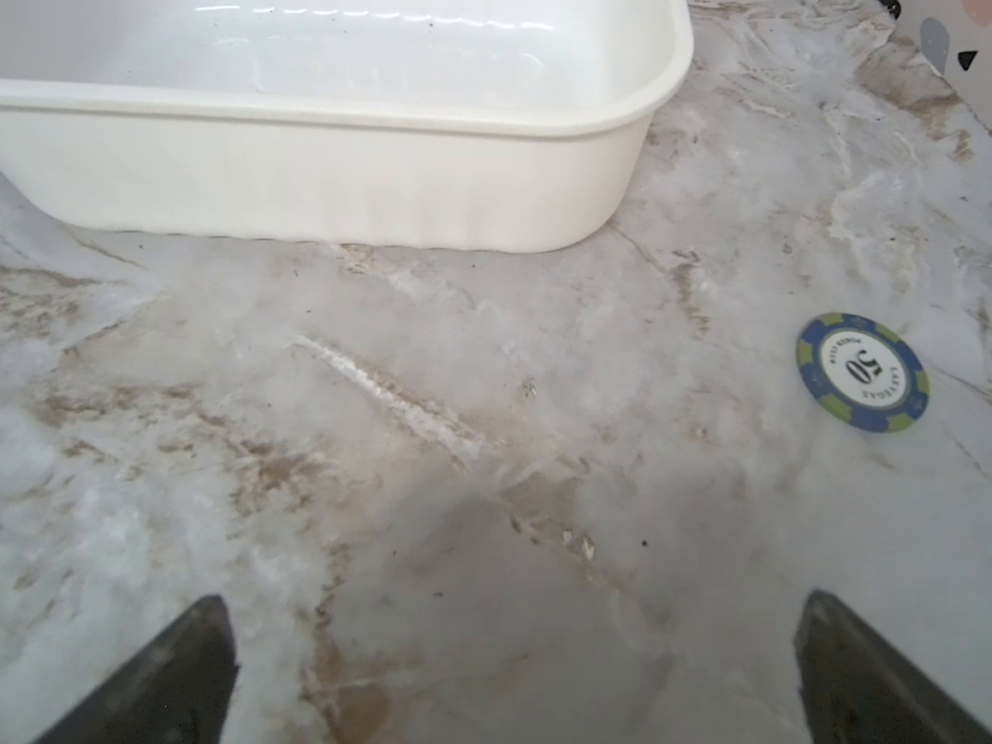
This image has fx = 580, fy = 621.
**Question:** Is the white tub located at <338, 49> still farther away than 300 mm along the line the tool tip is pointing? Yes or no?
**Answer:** No.

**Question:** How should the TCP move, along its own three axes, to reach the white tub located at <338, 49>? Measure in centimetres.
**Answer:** 8.9 cm to the left, then 6.4 cm up, then 23.5 cm forward.

